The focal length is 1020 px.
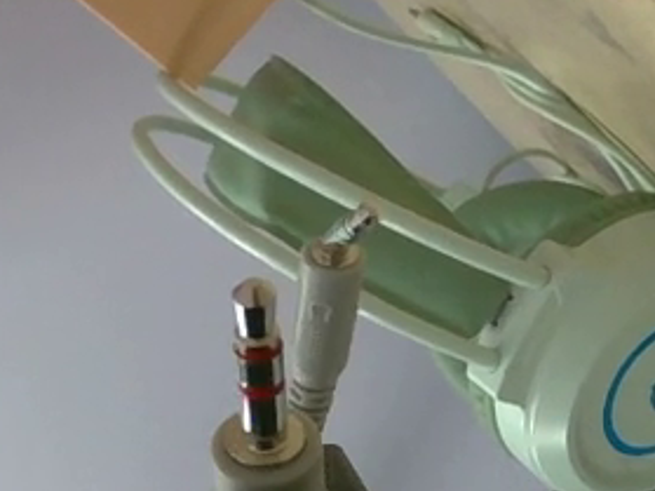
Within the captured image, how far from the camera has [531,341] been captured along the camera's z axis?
295 millimetres

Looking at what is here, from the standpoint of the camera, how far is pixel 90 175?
2.158 ft

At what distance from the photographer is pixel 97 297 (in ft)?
2.228

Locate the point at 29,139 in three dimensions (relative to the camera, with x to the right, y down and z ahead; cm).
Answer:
(-18.8, -6.5, 64.7)

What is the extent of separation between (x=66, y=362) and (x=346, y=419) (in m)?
0.201

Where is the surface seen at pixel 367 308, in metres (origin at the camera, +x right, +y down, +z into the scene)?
(0.011, 0.018, 0.287)

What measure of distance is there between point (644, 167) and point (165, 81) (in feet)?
0.532

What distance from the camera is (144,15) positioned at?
31.3 centimetres

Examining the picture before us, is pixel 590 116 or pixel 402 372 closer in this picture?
pixel 590 116

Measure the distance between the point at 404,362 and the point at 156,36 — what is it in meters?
0.446

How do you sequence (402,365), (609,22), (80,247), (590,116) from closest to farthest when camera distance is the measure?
1. (609,22)
2. (590,116)
3. (80,247)
4. (402,365)

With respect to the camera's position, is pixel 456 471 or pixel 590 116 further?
pixel 456 471

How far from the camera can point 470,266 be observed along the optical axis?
0.976 ft

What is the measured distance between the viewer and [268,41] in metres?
0.651

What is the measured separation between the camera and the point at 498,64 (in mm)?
379

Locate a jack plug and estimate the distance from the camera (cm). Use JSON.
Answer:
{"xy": [271, 485], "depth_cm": 8.4}

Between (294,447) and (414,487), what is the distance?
2.267 ft

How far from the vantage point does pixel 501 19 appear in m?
0.351
